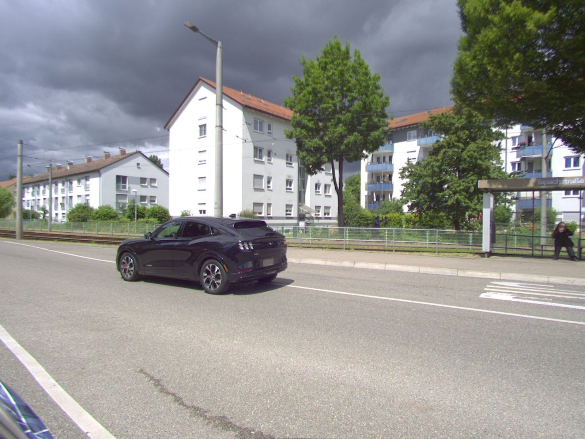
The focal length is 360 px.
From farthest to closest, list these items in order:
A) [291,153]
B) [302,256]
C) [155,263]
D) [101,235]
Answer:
[291,153] > [101,235] > [155,263] > [302,256]

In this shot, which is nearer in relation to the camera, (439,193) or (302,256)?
(302,256)

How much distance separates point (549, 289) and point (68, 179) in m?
69.2

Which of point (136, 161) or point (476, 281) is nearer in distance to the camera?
point (476, 281)

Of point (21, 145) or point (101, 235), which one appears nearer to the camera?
point (21, 145)

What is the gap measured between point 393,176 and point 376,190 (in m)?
3.13

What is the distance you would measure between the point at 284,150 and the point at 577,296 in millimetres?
33978

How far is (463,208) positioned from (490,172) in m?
2.88

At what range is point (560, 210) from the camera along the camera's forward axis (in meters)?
36.2

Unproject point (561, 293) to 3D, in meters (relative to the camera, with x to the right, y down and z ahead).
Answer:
(5.45, 1.45, 7.26)

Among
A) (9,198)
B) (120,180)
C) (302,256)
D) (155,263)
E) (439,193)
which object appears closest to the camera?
(302,256)

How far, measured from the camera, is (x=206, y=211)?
38.3 metres

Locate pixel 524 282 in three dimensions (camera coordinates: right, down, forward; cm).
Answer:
(546, 144, 847)

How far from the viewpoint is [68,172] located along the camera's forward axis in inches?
2720

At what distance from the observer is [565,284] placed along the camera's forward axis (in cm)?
819

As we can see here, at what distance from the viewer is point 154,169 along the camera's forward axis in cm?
5914

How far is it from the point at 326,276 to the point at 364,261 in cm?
242

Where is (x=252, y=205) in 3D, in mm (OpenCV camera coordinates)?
(-3826, -1331, 35664)

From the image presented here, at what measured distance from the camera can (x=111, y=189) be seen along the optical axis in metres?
54.1

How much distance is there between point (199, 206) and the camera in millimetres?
39231

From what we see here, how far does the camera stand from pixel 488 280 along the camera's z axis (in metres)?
8.91

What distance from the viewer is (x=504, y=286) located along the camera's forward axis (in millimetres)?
7978

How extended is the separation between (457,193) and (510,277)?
1617 cm
